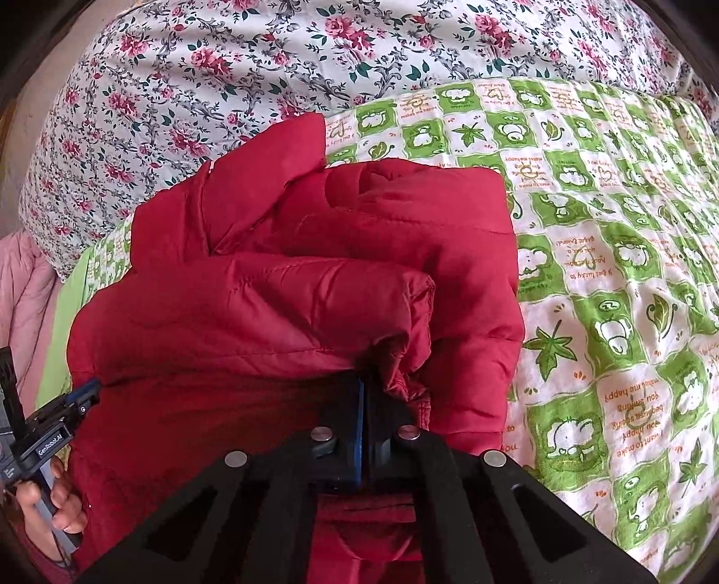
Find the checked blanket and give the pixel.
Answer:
[606,279]

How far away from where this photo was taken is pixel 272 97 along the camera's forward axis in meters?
0.226

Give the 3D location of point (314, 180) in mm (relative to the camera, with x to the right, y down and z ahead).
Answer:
(-38, -97, 192)

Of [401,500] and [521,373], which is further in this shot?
[521,373]

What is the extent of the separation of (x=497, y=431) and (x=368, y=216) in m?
0.099

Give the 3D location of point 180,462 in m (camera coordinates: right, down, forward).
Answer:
(-0.099, 0.084, 0.106)

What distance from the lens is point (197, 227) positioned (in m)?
0.209

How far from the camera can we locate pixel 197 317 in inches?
4.16

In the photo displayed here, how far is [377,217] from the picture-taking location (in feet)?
0.353

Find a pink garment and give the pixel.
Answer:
(22, 287)

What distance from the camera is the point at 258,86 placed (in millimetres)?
207

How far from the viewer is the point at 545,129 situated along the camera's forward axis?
16.5cm

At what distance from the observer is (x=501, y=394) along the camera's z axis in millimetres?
91

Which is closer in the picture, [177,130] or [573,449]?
[573,449]

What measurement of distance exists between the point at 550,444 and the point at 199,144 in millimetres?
424

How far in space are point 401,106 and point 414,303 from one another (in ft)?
0.741

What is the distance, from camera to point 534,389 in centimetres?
10.4

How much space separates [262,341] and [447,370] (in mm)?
71

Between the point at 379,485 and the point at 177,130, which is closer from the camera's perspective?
the point at 379,485
